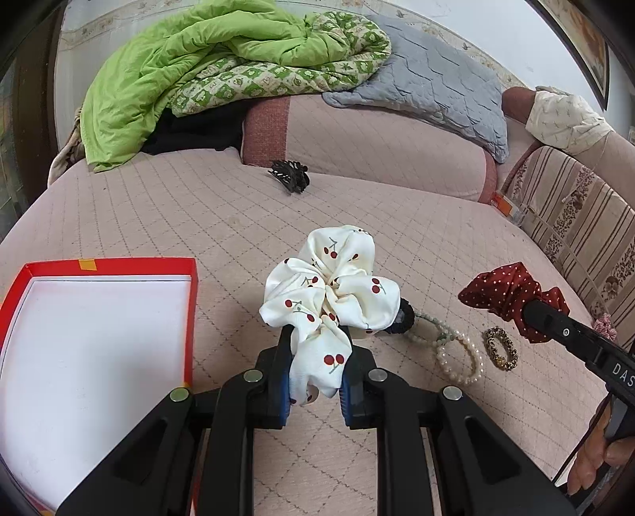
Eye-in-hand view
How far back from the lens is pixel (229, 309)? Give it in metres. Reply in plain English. The distance from the camera to pixel (229, 309) is 0.219 m.
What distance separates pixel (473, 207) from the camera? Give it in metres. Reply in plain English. Pixel (473, 207) lies at roughly 0.590 m from the camera.
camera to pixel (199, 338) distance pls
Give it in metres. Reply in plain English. In this image, the depth of pixel (199, 338) is roughly 0.189 m.
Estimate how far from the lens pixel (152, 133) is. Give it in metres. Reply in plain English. The depth of pixel (152, 133) is 0.430 m.
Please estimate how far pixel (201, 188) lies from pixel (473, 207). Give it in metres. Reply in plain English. Going straight from pixel (201, 188) to pixel (473, 207) covers 0.692 m.
